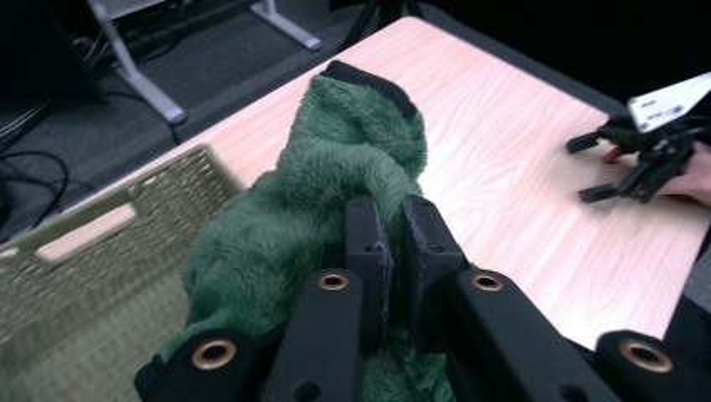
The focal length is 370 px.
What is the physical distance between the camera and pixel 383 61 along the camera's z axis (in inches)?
25.59

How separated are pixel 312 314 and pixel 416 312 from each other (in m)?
0.030

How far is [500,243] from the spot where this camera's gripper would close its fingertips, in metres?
0.379

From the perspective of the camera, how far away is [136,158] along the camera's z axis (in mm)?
1338

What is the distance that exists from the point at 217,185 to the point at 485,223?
0.330 meters

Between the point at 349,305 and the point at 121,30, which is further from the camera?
the point at 121,30

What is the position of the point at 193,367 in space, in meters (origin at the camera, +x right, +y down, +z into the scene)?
(-0.024, 0.024, 0.053)

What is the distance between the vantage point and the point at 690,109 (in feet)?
1.380

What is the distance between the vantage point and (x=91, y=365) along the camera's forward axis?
0.346 m

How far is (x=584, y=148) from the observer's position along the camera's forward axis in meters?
0.528

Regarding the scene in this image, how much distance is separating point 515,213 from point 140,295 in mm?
457

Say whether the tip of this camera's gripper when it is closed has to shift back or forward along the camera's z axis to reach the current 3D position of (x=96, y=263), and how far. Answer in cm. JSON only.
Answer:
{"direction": "forward", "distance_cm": 25.2}

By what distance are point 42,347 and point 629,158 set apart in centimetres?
77.3

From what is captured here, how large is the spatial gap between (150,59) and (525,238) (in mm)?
1830

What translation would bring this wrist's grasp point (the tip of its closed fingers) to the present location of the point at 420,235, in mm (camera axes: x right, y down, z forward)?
(6, 1, -28)

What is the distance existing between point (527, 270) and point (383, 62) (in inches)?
16.62

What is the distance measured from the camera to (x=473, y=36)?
1.705 m

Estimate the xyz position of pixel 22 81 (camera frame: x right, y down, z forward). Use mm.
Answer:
(-1146, -414, 1244)

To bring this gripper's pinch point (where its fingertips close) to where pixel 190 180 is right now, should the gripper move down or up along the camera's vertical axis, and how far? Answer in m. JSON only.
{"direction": "up", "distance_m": 0.030}

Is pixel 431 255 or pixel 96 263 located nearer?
pixel 431 255

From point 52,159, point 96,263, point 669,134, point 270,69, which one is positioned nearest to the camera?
point 96,263

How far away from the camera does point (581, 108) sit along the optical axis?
0.605 meters

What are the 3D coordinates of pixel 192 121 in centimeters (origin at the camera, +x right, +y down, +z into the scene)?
(-65.6, -32.1, 145.4)

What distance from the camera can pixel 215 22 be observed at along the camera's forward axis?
1874mm

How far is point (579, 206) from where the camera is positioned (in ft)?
1.603

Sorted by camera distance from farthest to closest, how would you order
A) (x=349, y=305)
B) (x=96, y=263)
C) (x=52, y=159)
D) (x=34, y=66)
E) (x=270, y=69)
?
(x=270, y=69)
(x=52, y=159)
(x=34, y=66)
(x=96, y=263)
(x=349, y=305)

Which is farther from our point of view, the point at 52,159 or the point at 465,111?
the point at 52,159
